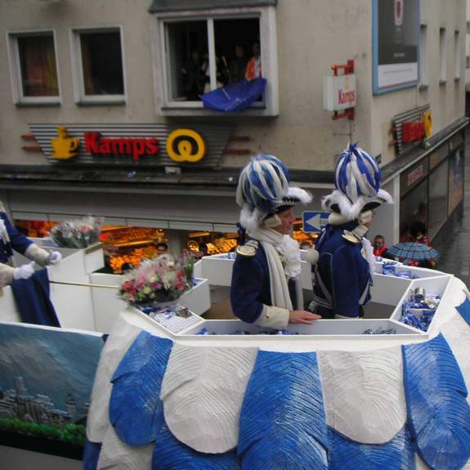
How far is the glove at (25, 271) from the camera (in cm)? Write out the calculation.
Endpoints: (13, 274), (34, 269)
Actual span ≈ 14.2 cm
Span in pixels = sqrt((34 - 13)^2 + (274 - 269)^2) = 22 px
Focal length ≈ 720 px
Distance from the camera = focal length * actual span / span in pixels = 720 * 14.2 / 22 = 464.7 cm
